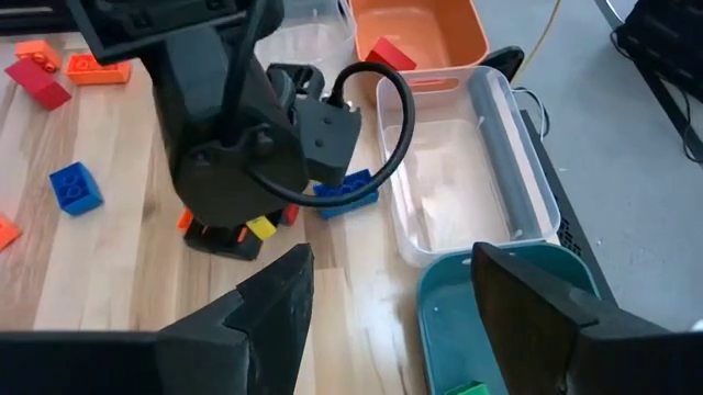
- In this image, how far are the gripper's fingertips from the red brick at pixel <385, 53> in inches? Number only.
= 16.5
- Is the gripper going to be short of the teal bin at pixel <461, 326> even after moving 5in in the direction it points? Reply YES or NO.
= YES
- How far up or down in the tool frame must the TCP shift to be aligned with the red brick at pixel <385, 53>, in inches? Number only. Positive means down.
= -2.8
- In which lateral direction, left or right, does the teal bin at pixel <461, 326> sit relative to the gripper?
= right
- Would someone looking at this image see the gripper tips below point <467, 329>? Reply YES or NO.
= NO
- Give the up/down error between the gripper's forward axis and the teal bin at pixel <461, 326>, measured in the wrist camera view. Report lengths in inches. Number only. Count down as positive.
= 7.2
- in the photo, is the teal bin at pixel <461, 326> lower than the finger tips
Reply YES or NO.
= YES
